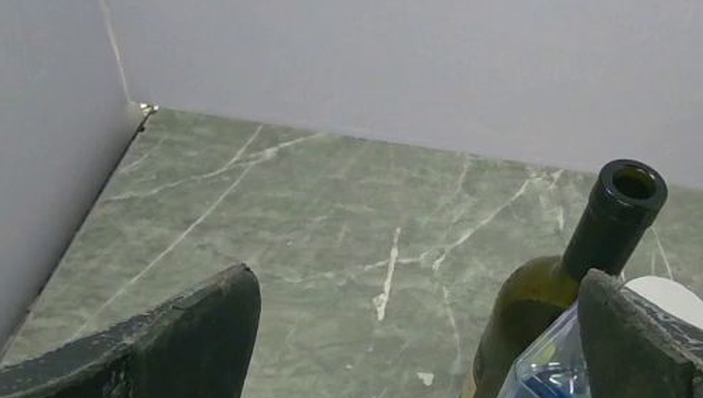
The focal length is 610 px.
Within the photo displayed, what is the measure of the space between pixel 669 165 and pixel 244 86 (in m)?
0.469

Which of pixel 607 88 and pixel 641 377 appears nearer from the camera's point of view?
pixel 641 377

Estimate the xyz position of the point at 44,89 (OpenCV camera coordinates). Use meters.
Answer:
(-0.259, -0.094, 0.563)

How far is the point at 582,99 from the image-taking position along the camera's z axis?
0.596m

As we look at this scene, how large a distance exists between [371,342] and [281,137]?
0.264 m

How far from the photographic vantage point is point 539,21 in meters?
0.551

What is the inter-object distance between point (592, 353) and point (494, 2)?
477mm

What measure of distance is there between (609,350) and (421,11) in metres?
0.497

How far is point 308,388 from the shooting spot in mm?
485

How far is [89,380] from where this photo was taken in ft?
0.270

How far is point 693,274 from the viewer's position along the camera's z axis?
55.9cm

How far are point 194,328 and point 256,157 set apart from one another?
552mm

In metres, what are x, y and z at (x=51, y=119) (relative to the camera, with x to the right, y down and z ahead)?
(-0.261, -0.070, 0.580)

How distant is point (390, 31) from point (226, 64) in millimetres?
179

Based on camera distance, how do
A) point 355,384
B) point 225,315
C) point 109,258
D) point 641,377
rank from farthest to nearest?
point 109,258 → point 355,384 → point 225,315 → point 641,377

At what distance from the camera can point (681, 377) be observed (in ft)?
0.272

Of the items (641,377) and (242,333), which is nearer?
(641,377)

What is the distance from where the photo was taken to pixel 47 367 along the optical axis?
89 millimetres

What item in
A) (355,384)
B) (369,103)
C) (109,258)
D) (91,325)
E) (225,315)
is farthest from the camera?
(369,103)

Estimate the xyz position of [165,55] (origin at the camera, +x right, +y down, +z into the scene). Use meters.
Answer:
(-0.189, -0.148, 0.665)

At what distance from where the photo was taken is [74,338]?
51.7 centimetres

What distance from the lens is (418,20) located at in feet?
1.891

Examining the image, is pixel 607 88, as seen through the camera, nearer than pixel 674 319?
No
